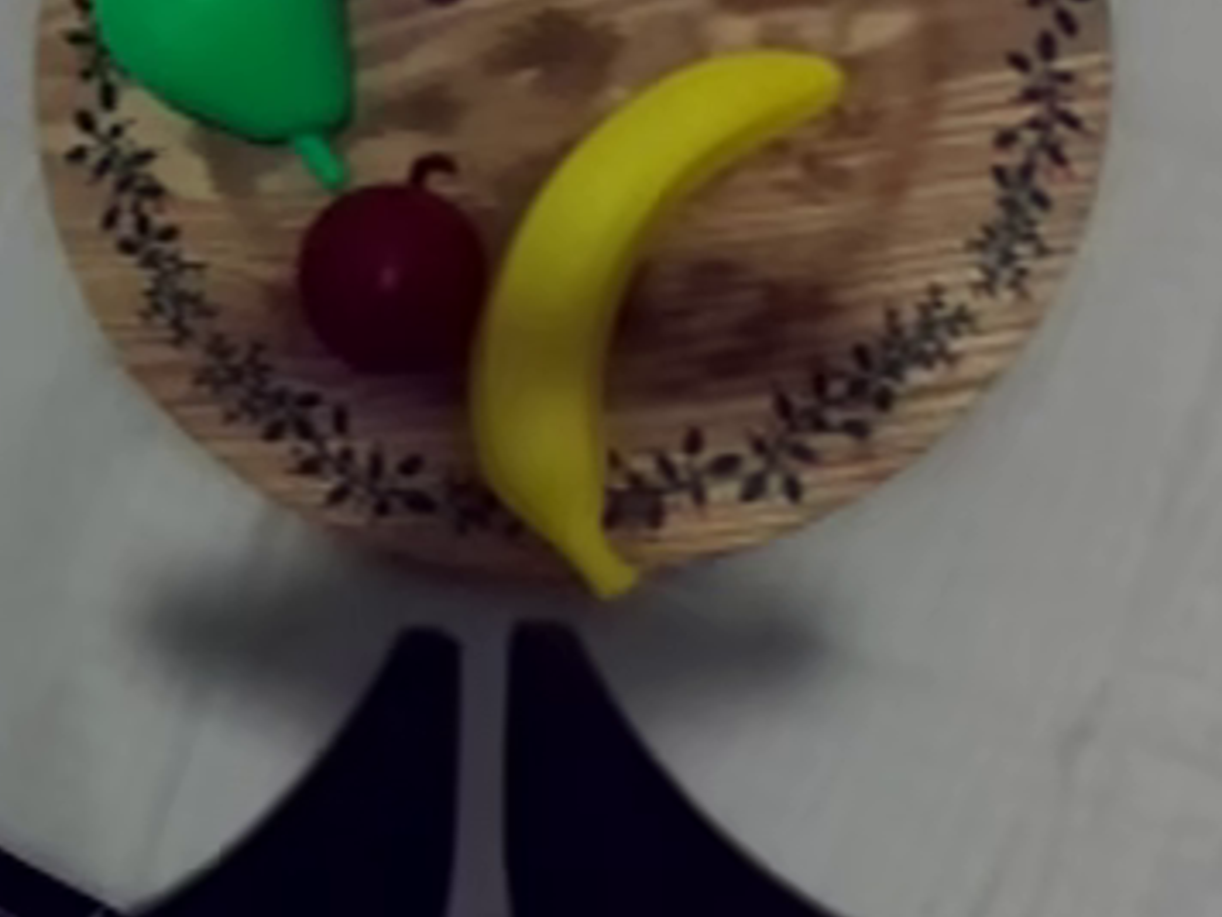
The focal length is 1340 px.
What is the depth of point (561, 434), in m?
0.32
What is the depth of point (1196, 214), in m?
0.34
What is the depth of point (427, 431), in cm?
34.7
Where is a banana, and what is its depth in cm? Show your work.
Pixel: (739, 97)
Opposite edges: (526, 523), (721, 57)
Apparent size = √((721 − 526)² + (523 − 57)²) = 505 px
Physical size ≈ 12.6 cm
Distance from the camera = focal length × physical size ÷ apparent size = 1340 × 12.6 ÷ 505 = 33.4 cm
